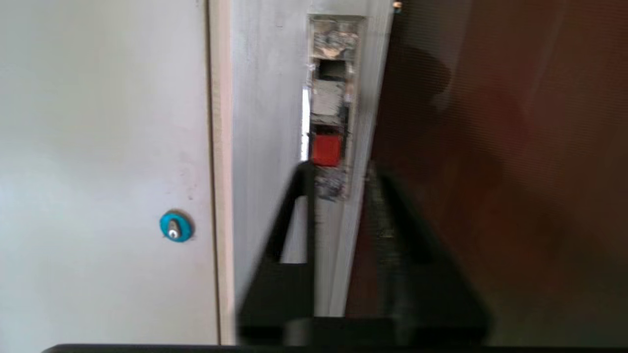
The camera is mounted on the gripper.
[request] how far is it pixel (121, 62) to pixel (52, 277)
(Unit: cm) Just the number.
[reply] 43.0
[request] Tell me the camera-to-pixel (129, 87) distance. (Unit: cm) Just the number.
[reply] 41.9
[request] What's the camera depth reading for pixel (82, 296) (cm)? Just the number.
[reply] 57.3
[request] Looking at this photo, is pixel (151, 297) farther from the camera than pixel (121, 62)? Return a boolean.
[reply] true
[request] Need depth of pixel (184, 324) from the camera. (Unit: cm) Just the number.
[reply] 55.6
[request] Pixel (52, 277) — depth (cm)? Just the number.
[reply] 56.9
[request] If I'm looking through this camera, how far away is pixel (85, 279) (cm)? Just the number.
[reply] 55.7
